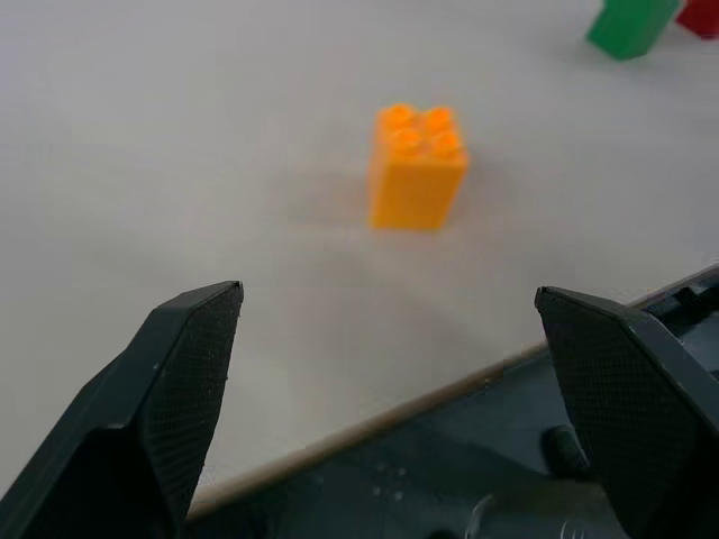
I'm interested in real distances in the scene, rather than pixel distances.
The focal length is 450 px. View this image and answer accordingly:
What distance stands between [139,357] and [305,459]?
83 mm

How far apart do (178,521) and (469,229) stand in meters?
0.148

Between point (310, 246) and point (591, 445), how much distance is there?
120 mm

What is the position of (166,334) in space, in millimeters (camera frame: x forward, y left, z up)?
(69, 30, -10)

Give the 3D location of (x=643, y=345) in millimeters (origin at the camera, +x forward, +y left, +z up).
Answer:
(68, -44, -12)

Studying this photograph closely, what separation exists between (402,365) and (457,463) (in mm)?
815

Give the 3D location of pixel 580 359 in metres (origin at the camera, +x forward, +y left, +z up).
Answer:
(0.085, -0.042, -0.017)

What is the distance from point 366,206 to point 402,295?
4.5cm

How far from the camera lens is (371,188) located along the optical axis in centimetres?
19.0

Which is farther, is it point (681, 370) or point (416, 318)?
point (416, 318)

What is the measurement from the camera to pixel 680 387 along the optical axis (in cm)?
6.1

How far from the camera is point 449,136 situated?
0.164 metres

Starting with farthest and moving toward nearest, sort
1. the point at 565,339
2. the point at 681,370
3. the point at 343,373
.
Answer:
1. the point at 343,373
2. the point at 565,339
3. the point at 681,370

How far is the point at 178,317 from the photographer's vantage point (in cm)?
7.3

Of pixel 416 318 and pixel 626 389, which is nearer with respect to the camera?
pixel 626 389

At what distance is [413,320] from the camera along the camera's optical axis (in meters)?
0.160

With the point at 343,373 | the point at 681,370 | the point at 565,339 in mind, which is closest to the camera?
the point at 681,370

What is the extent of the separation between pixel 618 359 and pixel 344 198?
134 mm

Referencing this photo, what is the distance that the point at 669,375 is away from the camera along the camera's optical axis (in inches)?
2.47

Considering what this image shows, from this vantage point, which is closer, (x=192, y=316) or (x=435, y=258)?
(x=192, y=316)

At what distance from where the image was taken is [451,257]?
175 millimetres

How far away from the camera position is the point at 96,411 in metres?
0.058

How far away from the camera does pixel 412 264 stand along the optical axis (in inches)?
6.78
